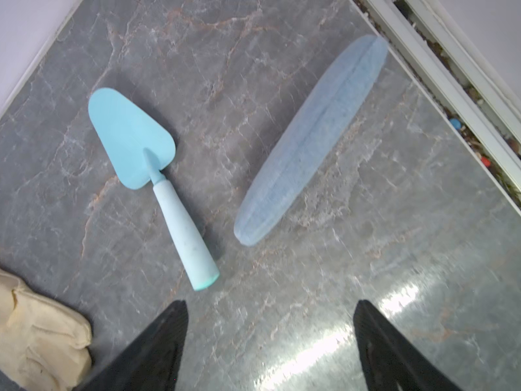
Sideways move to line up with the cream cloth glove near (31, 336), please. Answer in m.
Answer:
Left: 0.298 m.
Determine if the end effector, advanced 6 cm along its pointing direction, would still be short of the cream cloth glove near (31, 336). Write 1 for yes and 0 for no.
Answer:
1
